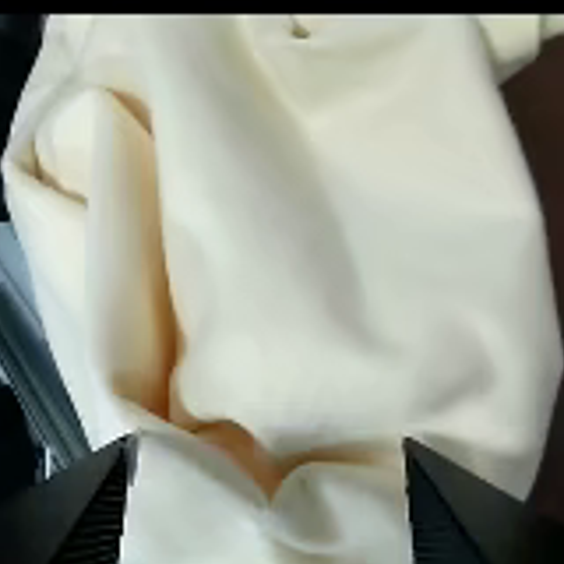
Input: What depth does the camera see pixel (x=107, y=488) at?
Output: The camera is 16.0 cm from pixel (x=107, y=488).
Input: What depth does the camera see pixel (x=47, y=438) at?
Output: The camera is 56.7 cm from pixel (x=47, y=438).
Input: What depth does the camera see pixel (x=555, y=266) at?
Output: The camera is 23.1 cm from pixel (x=555, y=266).
Input: What depth does the camera see pixel (x=89, y=551) at?
Output: The camera is 15.3 cm from pixel (x=89, y=551).
Input: What depth does the camera see pixel (x=424, y=562) at?
Output: The camera is 17.3 cm from pixel (x=424, y=562).
Input: What depth does the camera see pixel (x=534, y=121) at?
Output: The camera is 23.2 cm from pixel (x=534, y=121).
Input: Give me the range from the camera to pixel (x=319, y=252).
Output: Approximately 18.8 cm.
